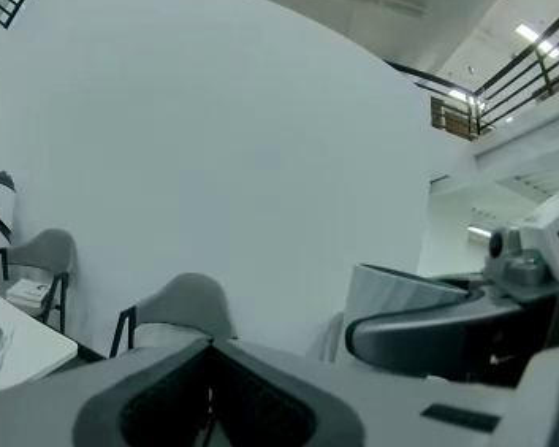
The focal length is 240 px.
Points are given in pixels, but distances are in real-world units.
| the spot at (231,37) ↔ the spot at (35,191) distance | 1651 millimeters. |
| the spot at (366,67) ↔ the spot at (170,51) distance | 1159 millimeters. |
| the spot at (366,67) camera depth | 1214 millimeters. |
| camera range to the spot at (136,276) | 1089 millimeters. |
